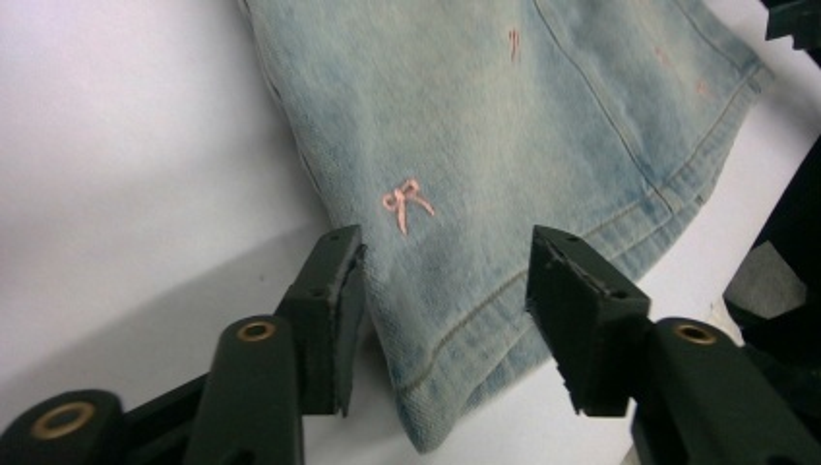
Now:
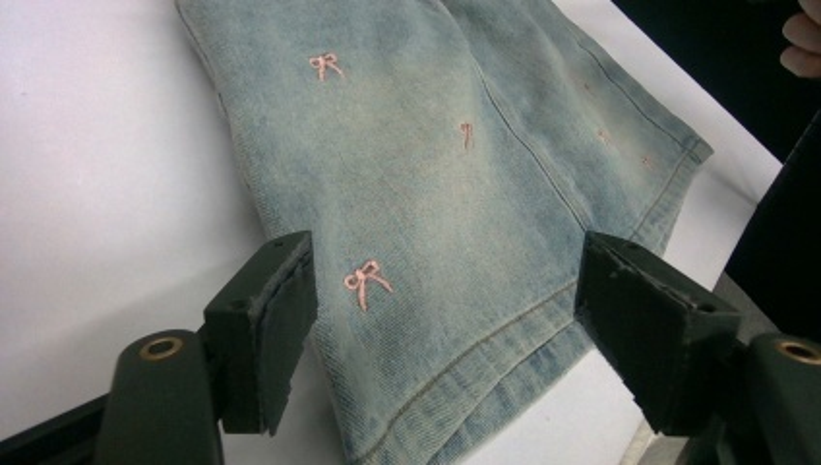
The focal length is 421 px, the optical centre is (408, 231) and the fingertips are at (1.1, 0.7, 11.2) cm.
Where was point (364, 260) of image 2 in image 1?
[404, 179]
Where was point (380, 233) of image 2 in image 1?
[420, 150]
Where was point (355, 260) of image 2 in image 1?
[393, 179]
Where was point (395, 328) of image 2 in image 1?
[438, 254]
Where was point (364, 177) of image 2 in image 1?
[402, 87]
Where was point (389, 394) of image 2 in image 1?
[430, 322]
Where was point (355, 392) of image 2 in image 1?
[402, 318]
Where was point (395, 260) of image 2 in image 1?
[438, 180]
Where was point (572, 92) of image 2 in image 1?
[628, 2]
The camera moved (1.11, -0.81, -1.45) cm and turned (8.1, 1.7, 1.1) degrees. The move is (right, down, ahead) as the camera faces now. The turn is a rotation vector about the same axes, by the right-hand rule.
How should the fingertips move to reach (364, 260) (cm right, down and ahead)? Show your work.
Match in image 1: (404, 179)
Lens distortion: small
Corrected for the turn = (404, 179) rotated by (-8.1, -1.7, -1.1) degrees = (391, 239)
Disparity in x = 391 - 364 = 27 px
Pixels from centre = 391 - 408 = -17 px
Depth = (focal length * move right - pixels from centre * move ahead) / disparity = (421 * 1.11 - (-17) * (-1.45)) / 27 = (467.31 - 24.65) / 27 = 442.66 / 27 = 16.4 cm
Right of the camera = (x - centre x) * depth / focal length = (364 - 408) * 16.4 / 421 = -1.7 cm
Down from the camera = (y - centre y) * depth / focal length = (260 - 231) * 16.4 / 421 = 1.1 cm
From the fingertips = (right, down, depth) - fingertips = (-1.7, 1.1, 16.4) - (1.1, 0.7, 11.2) = (-2.8, 0.4, 5.2) cm
If I closed now, would that point be between the fingertips? no
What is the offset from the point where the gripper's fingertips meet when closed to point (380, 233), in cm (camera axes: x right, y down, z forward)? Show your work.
Match in image 1: (420, 150)
Lens distortion: small
Corrected for the turn = (420, 150) rotated by (-8.1, -1.7, -1.1) degrees = (406, 210)
Disparity in x = 406 - 380 = 26 px
Pixels from centre = 406 - 408 = -2 px
Depth = (focal length * move right - pixels from centre * move ahead) / disparity = (421 * 1.11 - (-2) * (-1.45)) / 26 = (467.31 - 2.9) / 26 = 464.41 / 26 = 17.9 cm
Right of the camera = (x - centre x) * depth / focal length = (380 - 408) * 17.9 / 421 = -1.2 cm
Down from the camera = (y - centre y) * depth / focal length = (233 - 231) * 17.9 / 421 = 0.1 cm
From the fingertips = (right, down, depth) - fingertips = (-1.2, 0.1, 17.9) - (1.1, 0.7, 11.2) = (-2.3, -0.6, 6.7) cm
If I closed now, would that point be between the fingertips? no
